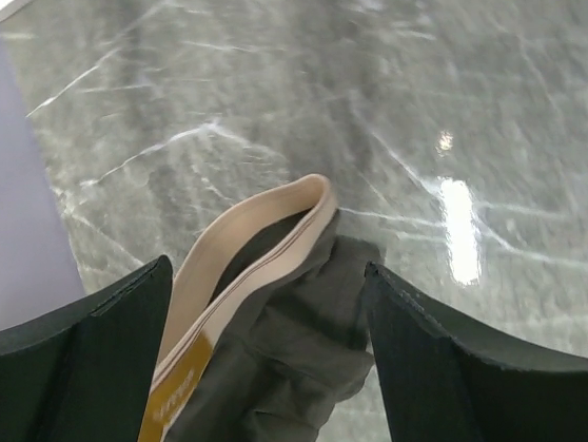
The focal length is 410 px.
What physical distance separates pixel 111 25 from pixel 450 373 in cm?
42.4

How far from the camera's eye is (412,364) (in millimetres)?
96

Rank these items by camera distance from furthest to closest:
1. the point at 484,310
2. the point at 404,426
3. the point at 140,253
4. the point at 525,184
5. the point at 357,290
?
the point at 140,253 → the point at 357,290 → the point at 484,310 → the point at 525,184 → the point at 404,426

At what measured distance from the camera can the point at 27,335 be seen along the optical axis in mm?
79

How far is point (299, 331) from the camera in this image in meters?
0.32

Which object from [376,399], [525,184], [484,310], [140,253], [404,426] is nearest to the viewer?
[404,426]

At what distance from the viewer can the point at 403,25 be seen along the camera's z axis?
0.903ft

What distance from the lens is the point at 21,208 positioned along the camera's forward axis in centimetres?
46.7

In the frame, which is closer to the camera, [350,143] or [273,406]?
[273,406]

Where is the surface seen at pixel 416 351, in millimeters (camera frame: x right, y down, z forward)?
(27, 29, 93)

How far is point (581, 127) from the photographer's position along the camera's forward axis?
0.819ft

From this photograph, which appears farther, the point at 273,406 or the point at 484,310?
the point at 484,310

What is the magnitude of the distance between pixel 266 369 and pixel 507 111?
0.769 ft

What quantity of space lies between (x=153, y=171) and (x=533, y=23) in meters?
0.34

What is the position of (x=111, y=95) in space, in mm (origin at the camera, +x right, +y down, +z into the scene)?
(-183, -126, 407)

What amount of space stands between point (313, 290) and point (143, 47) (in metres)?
0.27

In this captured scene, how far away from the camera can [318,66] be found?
30.8 cm

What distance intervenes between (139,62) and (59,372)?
365mm

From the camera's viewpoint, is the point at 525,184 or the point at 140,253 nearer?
the point at 525,184

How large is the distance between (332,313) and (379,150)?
134 millimetres

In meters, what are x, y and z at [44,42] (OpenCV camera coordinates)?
(-0.264, -0.189, 0.426)

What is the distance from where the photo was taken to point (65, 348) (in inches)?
3.06

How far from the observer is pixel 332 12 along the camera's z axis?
29.3cm
